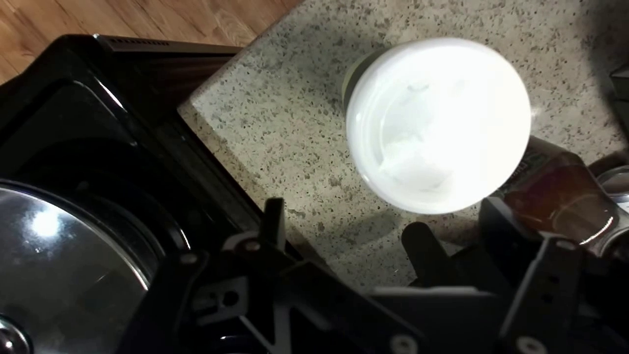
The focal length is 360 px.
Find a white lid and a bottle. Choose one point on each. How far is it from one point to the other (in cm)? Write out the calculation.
White lid: pixel (440, 106), depth ≈ 17.2 cm
Bottle: pixel (557, 200), depth ≈ 24.3 cm
Difference across the image ≈ 11.5 cm
Depth difference = 24.3 - 17.2 = 7.1 cm
Straight-line distance = √(difference across the image² + depth difference²) = √(11.5² + 7.1²) = 13.5 cm
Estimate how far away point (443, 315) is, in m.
0.09
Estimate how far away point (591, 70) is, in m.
0.35
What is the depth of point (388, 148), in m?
0.18
